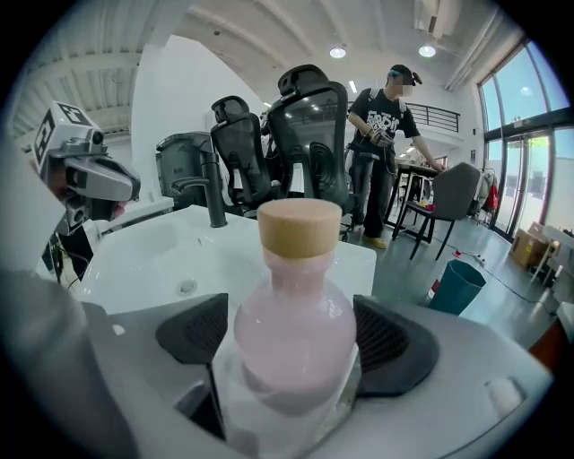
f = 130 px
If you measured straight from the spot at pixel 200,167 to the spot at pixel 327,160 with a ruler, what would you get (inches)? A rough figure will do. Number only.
43
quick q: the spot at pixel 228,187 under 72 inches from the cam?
yes
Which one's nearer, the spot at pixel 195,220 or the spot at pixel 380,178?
spot at pixel 195,220
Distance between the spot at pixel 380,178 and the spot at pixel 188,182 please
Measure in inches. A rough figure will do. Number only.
49
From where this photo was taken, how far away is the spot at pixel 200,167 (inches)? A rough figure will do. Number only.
41
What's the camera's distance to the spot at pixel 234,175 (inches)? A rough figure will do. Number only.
38
